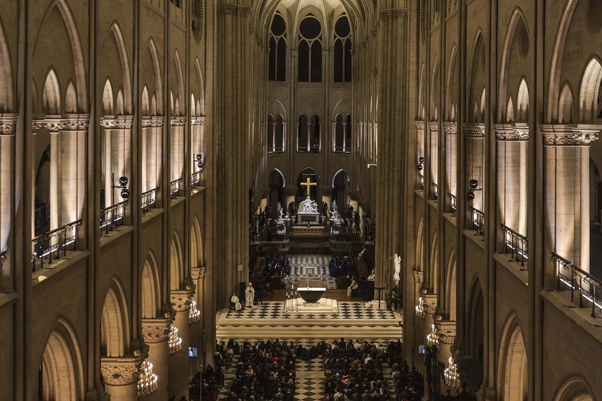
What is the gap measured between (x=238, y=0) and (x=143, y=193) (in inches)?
835

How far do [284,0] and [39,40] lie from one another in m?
53.9

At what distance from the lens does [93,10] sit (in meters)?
15.9

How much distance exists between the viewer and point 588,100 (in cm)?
1230

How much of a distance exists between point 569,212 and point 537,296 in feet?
5.09

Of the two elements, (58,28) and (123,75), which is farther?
(123,75)

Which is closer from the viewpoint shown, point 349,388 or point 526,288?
point 526,288

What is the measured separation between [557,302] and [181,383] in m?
18.0

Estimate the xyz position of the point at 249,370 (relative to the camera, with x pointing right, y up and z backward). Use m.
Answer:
(-1.87, -6.26, -29.68)

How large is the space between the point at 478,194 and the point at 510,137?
5.40 m

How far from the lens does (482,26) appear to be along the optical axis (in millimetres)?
18217

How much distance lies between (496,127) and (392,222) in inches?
863

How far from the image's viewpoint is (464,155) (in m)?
20.7

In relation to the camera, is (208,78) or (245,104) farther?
(245,104)

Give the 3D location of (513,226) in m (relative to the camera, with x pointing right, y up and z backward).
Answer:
(4.54, -0.54, -16.70)

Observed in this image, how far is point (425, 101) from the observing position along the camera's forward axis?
27.6 metres

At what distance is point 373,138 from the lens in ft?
174

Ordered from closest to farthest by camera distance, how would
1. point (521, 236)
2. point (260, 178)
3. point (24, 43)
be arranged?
point (24, 43) → point (521, 236) → point (260, 178)

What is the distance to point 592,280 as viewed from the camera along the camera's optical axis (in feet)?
38.0

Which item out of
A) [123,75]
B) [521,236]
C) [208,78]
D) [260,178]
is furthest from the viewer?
[260,178]

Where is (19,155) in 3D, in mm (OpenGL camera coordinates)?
(-4500, 734, -12615)

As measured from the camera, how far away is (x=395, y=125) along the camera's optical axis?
37.8m

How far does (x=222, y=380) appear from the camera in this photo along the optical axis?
29.7 metres
